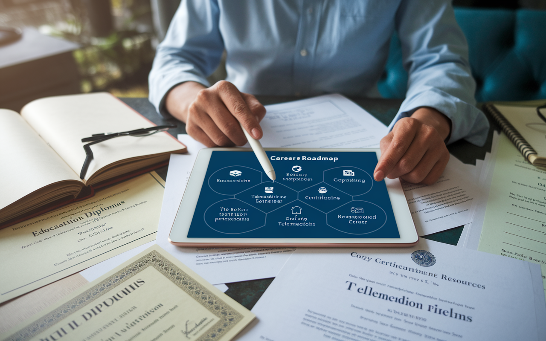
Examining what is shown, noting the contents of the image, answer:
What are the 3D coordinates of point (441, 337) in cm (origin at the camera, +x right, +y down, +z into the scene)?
(18, 18, 34)

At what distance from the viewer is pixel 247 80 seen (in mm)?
977

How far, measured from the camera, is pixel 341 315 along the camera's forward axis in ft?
1.17

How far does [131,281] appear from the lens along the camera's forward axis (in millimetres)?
388

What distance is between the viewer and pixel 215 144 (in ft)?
2.05

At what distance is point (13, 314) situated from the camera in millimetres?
361

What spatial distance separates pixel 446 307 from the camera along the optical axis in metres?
0.36

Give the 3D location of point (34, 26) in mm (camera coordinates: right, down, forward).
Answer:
(-1781, -1077, 2375)

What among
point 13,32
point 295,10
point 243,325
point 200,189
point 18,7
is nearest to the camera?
point 243,325

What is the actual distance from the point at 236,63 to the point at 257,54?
0.25ft

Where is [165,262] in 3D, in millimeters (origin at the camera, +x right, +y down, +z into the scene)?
(-140, 119, 413)

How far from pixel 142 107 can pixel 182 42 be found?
0.23 metres

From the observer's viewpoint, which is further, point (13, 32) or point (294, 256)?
point (13, 32)

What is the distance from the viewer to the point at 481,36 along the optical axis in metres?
1.17

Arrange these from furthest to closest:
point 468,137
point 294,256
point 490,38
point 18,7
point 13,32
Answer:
1. point 18,7
2. point 13,32
3. point 490,38
4. point 468,137
5. point 294,256

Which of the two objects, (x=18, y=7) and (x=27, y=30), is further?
(x=18, y=7)

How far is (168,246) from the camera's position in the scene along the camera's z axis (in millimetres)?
435

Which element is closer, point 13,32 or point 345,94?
point 345,94

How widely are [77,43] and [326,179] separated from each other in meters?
2.48

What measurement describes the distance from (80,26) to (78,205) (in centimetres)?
246

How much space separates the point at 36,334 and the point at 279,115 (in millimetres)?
584

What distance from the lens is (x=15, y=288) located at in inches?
15.2

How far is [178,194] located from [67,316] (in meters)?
0.22
